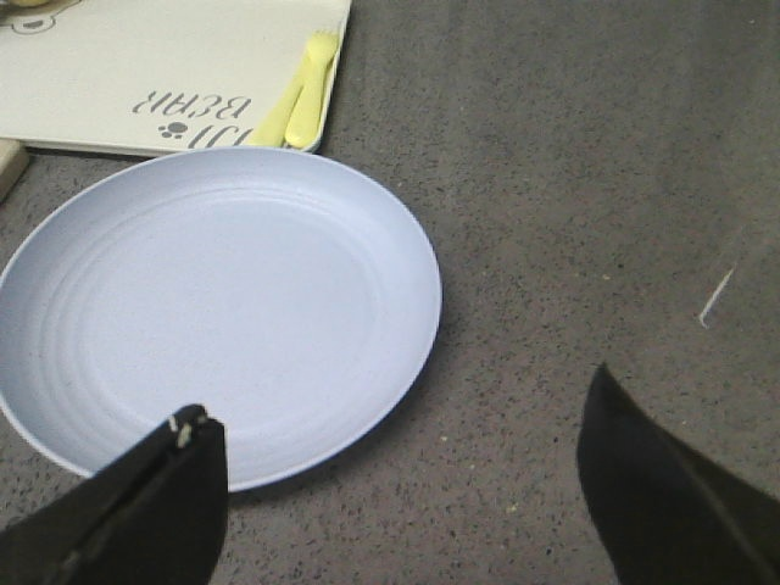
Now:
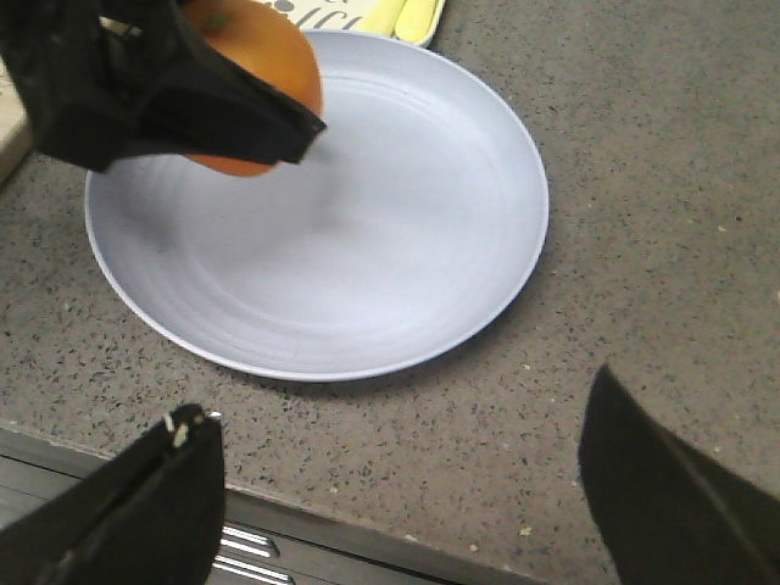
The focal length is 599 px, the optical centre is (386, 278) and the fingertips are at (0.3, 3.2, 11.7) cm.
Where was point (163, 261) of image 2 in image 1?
[72, 393]
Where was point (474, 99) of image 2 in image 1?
[361, 191]
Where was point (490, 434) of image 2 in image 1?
[416, 512]
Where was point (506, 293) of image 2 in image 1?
[413, 368]
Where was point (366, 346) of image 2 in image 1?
[285, 445]
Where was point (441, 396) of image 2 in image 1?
[365, 482]
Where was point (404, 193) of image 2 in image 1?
[308, 289]
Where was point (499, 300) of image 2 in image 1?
[407, 376]
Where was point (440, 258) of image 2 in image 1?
[349, 346]
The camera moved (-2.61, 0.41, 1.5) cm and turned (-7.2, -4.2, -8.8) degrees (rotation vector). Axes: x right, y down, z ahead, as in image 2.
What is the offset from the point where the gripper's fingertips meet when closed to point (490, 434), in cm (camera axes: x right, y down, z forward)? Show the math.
Match in image 1: (416, 512)
Lens distortion: small
With the camera's turn undone = (416, 512) rotated by (7.2, 4.2, 8.8) degrees = (429, 435)
Parallax in x = 429 - 490 = -61 px
Pixels from centre = 429 - 386 = 43 px
Depth = (focal length * move right - pixels from centre * move ahead) / parallax = (599 * (-2.61) - 43 * 1.5) / (-61) = (-1563.39 - 64.5) / (-61) = -1627.89 / (-61) = 26.7 cm
Right of the camera = (x - centre x) * depth / focal length = (490 - 386) * 26.7 / 599 = 4.6 cm
Down from the camera = (y - centre y) * depth / focal length = (434 - 278) * 26.7 / 599 = 7.0 cm
From the fingertips = (right, down, depth) - fingertips = (4.6, 7.0, 26.7) - (0.3, 3.2, 11.7) = (4.3, 3.8, 15.0) cm
Between the fingers? no
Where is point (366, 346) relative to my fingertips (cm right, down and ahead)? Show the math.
Match in image 1: (285, 445)
Lens distortion: small
With the camera's turn undone = (285, 445) rotated by (7.2, 4.2, 8.8) degrees = (314, 352)
Parallax in x = 314 - 366 = -52 px
Pixels from centre = 314 - 386 = -72 px
Depth = (focal length * move right - pixels from centre * move ahead) / parallax = (599 * (-2.61) - (-72) * 1.5) / (-52) = (-1563.39 - (-108)) / (-52) = -1455.39 / (-52) = 28.0 cm
Right of the camera = (x - centre x) * depth / focal length = (366 - 386) * 28.0 / 599 = -0.9 cm
Down from the camera = (y - centre y) * depth / focal length = (346 - 278) * 28.0 / 599 = 3.2 cm
From the fingertips = (right, down, depth) - fingertips = (-0.9, 3.2, 28.0) - (0.3, 3.2, 11.7) = (-1.2, 0.0, 16.3) cm
Between the fingers? no
